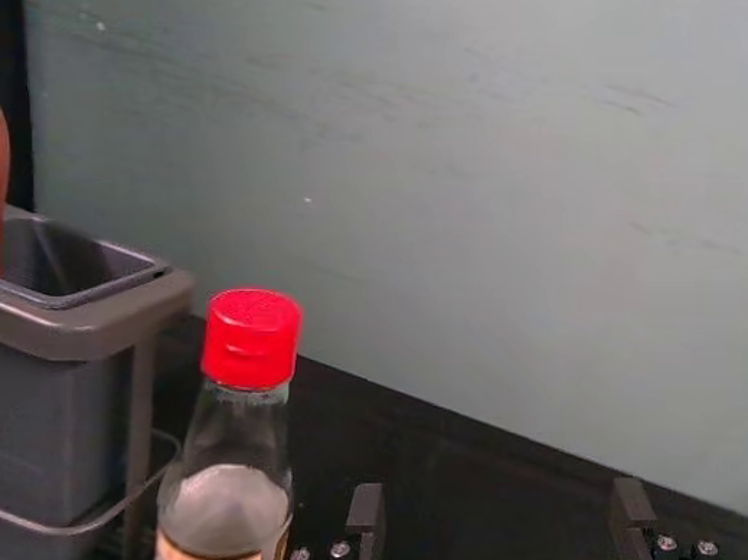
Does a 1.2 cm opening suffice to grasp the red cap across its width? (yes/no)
No.

